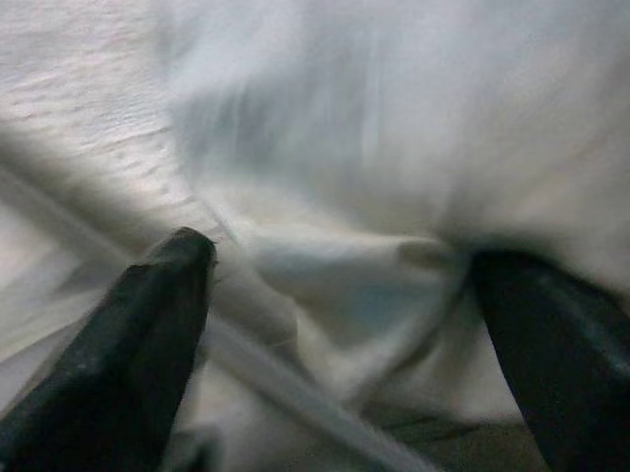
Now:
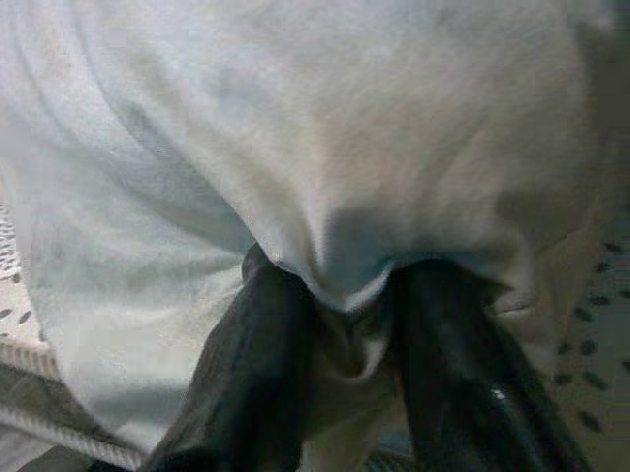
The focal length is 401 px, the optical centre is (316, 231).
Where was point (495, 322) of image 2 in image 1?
on the gripper
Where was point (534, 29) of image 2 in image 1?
out of view
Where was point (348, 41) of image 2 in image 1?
out of view
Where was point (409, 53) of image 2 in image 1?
out of view
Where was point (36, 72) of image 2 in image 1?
out of view
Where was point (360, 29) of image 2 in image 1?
out of view
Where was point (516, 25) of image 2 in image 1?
out of view
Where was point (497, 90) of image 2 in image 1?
out of view
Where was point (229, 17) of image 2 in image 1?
out of view
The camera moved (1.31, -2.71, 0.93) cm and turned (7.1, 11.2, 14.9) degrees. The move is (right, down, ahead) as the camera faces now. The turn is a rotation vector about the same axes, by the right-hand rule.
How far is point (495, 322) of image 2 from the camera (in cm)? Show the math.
Same point in image 1: it moves with the camera, so can't triangulate
Depth by eye ≈ 6.3 cm
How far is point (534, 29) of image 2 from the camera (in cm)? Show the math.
Same point in image 1: out of view, so can't triangulate
Depth by eye ≈ 5.9 cm
